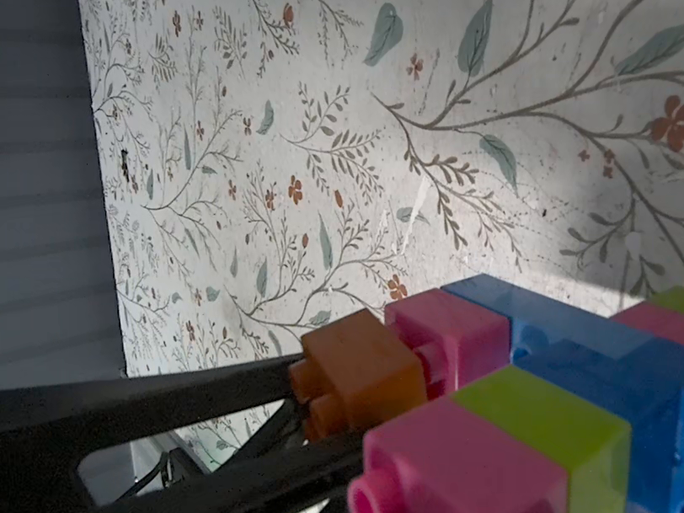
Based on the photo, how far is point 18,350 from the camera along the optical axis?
0.78m

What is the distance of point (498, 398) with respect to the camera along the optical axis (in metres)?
0.11

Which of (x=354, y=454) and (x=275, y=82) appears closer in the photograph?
(x=354, y=454)

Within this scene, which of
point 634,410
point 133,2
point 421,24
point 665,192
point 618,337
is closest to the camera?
point 634,410

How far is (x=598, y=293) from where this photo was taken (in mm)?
185

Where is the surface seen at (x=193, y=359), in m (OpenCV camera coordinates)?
(-0.126, 0.087, 0.580)

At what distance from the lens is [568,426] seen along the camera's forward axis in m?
0.10

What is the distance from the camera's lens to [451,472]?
9.1 cm

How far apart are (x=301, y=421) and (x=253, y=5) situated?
0.932 ft

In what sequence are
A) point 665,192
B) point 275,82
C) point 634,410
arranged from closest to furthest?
point 634,410, point 665,192, point 275,82

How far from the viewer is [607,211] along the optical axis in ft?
0.58

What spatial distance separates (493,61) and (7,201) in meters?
0.67

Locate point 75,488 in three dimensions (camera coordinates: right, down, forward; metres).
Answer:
(-0.052, 0.045, 0.139)

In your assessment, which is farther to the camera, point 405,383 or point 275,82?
point 275,82

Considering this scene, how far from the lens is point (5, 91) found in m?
0.72

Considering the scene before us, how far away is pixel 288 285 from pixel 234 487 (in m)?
0.27

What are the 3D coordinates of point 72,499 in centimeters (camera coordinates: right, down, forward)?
(-5.3, 4.7, 13.9)

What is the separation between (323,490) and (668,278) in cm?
11.7

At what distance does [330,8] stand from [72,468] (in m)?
0.23

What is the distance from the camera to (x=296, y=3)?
1.062 feet

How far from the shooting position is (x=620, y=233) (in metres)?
0.17

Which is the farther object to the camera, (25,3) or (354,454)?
(25,3)
